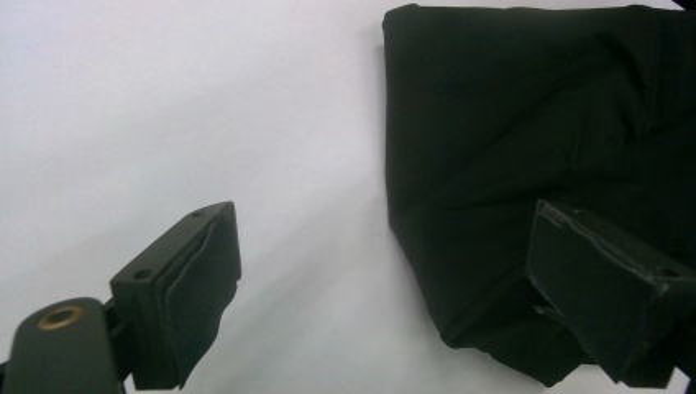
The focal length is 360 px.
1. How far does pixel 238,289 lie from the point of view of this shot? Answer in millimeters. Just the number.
143
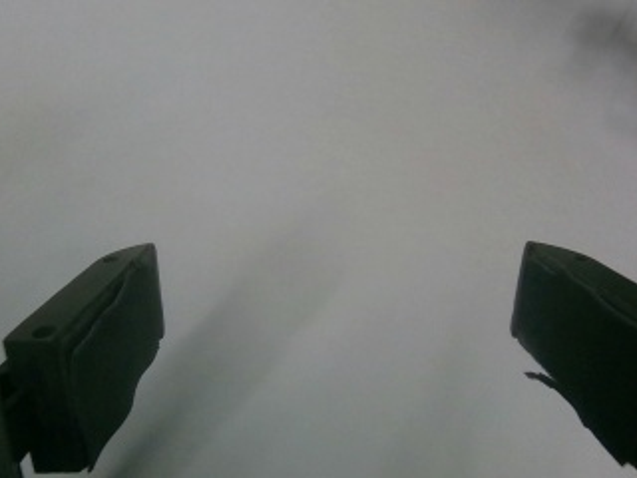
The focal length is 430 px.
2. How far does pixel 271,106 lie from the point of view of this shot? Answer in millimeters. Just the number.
197
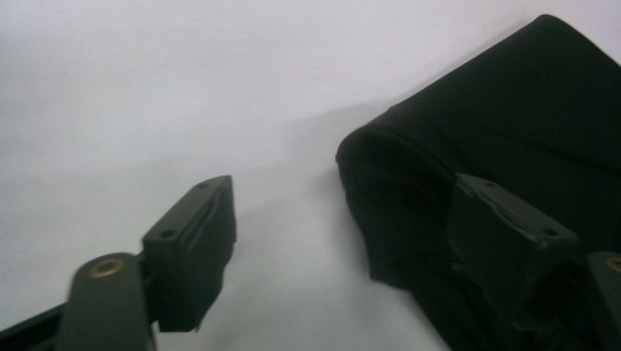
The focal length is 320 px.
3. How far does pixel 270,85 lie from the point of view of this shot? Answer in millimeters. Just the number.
150
